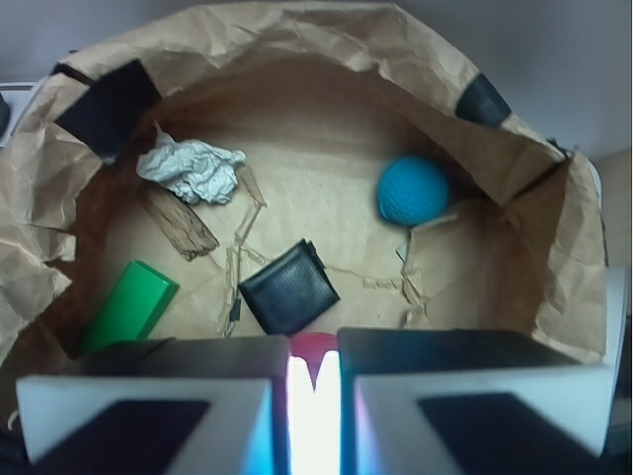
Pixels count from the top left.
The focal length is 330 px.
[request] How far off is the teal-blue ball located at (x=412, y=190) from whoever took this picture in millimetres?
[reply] Somewhere near 181 millimeters.
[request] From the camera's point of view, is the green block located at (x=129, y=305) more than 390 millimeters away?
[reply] No
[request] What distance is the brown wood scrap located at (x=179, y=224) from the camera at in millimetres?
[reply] The camera is 190 millimeters from the brown wood scrap located at (x=179, y=224).
